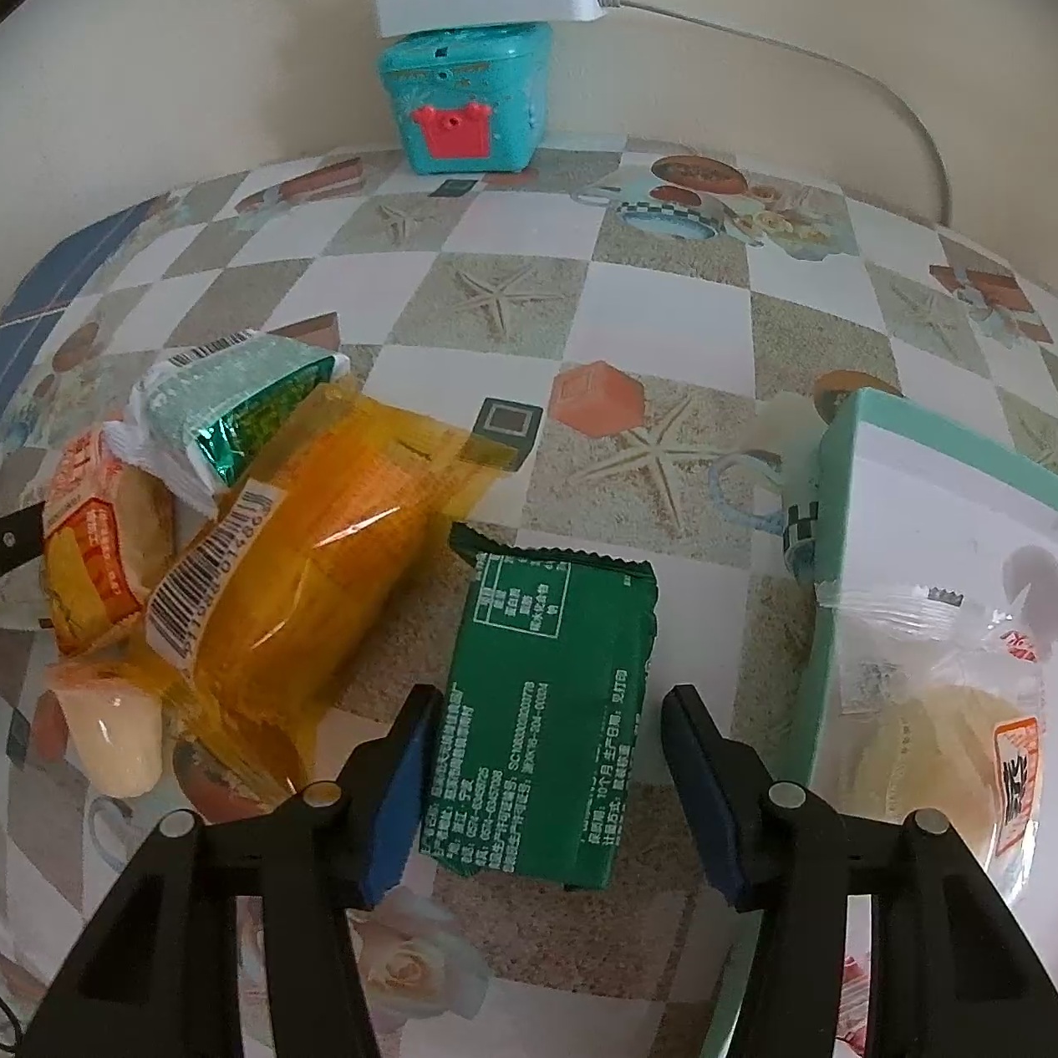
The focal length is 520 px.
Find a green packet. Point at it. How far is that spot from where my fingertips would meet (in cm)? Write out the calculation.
Where the fingertips would meet: pixel (552, 701), depth: about 12.9 cm
Green packet: pixel (556, 637), depth: about 10.7 cm
Ahead = object depth - fingertip depth = 10.7 - 12.9 = -2.2 cm
Right of the fingertips: about 0.1 cm
Down from the fingertips: about -2.0 cm
Straight-line distance = sqrt(ahead^2 + right^2 + down^2) = sqrt((-2.2)^2 + 0.1^2 + (-2.0)^2) = 3.0 cm
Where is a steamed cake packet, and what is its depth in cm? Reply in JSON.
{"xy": [207, 407], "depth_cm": 11.4}
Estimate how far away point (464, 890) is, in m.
0.11
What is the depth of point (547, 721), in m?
0.10
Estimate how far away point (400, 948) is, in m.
0.10
